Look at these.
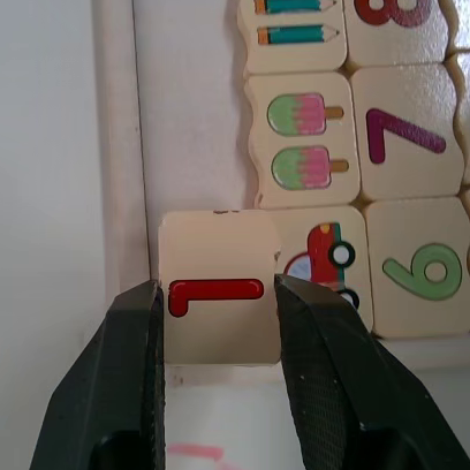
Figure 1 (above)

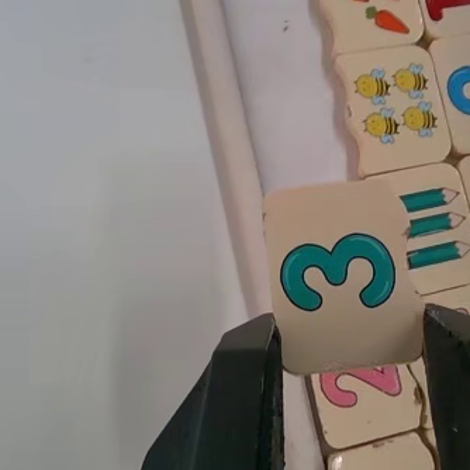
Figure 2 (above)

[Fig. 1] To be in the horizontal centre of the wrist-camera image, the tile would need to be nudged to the left.
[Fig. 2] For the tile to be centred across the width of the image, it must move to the left.
